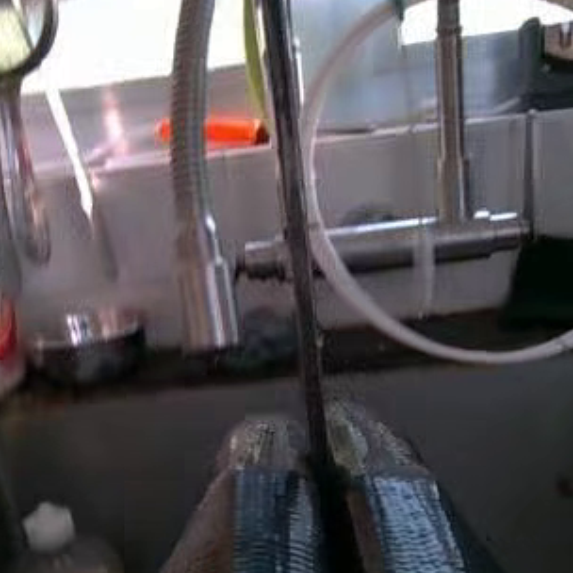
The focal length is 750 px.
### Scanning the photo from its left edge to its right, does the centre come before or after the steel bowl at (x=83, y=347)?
After

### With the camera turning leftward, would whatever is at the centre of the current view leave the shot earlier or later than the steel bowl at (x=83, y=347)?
Earlier

